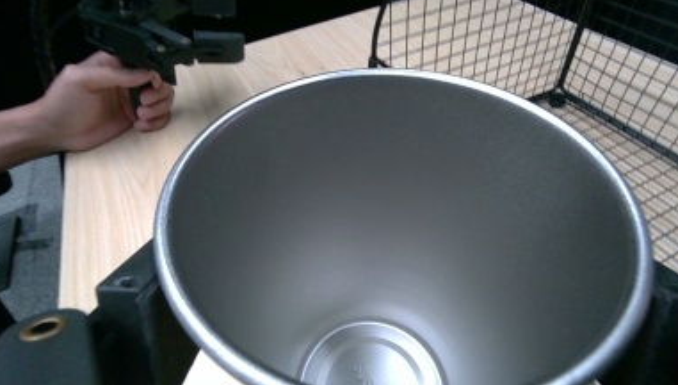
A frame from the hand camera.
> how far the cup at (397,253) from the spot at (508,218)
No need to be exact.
About 4 cm.
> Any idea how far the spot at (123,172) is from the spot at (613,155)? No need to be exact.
About 43 cm.
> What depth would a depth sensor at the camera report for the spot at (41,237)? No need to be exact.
About 121 cm.
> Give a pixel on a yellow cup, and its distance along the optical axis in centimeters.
Not in frame.
